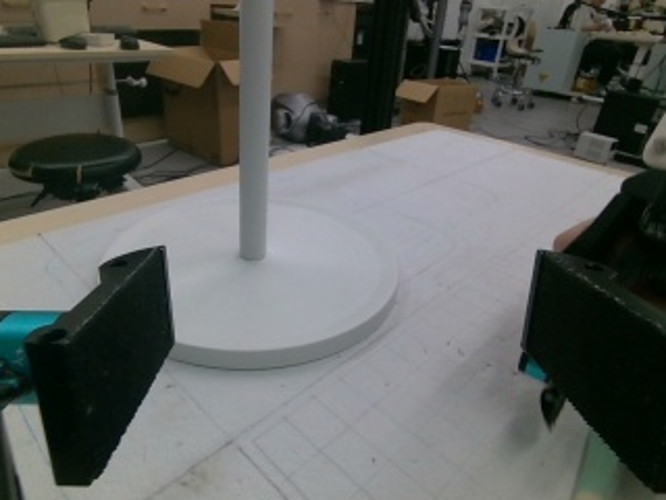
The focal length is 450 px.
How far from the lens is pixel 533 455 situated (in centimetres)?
21.1

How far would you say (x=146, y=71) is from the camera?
7.532 ft

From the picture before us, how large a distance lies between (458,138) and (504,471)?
58.2cm

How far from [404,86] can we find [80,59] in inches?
80.78

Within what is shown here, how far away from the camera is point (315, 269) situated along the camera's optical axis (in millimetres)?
314

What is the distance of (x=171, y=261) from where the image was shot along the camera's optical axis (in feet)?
1.001

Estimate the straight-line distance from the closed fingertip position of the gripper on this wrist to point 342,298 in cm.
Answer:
17.4

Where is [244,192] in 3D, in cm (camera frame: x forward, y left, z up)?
(29.4, 5.9, 3.8)

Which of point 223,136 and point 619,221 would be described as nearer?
point 619,221

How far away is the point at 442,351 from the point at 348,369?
60 millimetres

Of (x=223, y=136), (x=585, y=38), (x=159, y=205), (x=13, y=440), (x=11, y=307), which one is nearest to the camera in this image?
(x=13, y=440)

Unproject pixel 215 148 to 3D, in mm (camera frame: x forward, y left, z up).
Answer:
(2354, 625, 533)

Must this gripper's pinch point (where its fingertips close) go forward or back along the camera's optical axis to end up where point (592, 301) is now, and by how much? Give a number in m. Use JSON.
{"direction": "back", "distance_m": 0.030}

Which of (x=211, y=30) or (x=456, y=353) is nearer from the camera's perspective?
(x=456, y=353)

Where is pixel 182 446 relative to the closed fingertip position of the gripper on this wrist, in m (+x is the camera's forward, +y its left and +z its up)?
(0.080, 0.069, -0.079)

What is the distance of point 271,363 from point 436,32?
3829 millimetres

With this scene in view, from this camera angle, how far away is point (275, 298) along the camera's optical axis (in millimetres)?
279

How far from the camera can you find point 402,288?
32.2 centimetres

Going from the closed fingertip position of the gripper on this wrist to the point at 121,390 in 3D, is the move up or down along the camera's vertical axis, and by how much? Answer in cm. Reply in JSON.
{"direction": "down", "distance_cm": 1.7}

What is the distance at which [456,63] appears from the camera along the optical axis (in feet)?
12.325

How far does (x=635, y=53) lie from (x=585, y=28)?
1.878 feet

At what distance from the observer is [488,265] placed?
14.31 inches

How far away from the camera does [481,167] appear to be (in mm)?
587

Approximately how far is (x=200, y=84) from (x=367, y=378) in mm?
2176

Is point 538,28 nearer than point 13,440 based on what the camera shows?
No

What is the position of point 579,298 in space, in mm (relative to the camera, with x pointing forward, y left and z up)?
(87, -46, -9)

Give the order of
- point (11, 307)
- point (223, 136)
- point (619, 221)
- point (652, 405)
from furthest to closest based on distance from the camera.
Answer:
point (223, 136), point (11, 307), point (619, 221), point (652, 405)
